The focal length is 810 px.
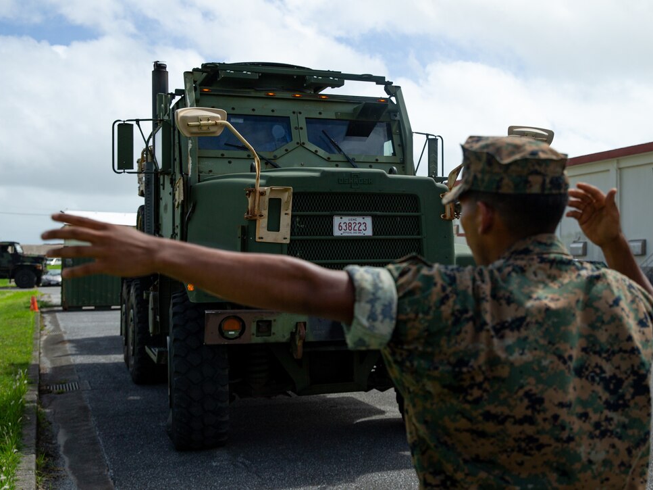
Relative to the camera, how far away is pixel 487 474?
1784 millimetres

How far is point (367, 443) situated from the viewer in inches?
250

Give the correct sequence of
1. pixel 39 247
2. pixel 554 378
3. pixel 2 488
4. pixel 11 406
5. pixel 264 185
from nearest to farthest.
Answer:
pixel 554 378 → pixel 2 488 → pixel 264 185 → pixel 11 406 → pixel 39 247

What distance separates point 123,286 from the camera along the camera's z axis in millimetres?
11028

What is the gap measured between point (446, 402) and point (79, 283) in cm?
2133

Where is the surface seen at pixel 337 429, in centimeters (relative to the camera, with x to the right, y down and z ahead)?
(10, 156, 689)

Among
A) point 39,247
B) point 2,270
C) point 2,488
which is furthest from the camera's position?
point 39,247

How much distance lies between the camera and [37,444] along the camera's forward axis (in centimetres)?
631

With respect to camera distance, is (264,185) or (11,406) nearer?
(264,185)

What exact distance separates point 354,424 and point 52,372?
5.21m

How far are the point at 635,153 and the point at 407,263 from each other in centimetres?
4021

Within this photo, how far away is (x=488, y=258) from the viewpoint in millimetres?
1938

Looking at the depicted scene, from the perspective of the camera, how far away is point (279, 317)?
5.73m

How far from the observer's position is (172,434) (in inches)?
239

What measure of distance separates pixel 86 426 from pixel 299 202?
2.93m

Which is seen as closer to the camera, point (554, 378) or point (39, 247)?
point (554, 378)

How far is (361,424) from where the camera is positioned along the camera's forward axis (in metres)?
7.04

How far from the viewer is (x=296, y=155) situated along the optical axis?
23.8 feet

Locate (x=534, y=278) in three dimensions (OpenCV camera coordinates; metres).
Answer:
(0.46, 0.07, 1.78)

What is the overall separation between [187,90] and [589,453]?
19.9 feet

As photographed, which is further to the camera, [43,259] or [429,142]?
[43,259]

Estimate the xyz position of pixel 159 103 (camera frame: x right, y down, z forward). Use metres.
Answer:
(-1.67, -1.42, 8.13)

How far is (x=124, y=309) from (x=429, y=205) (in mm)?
5809
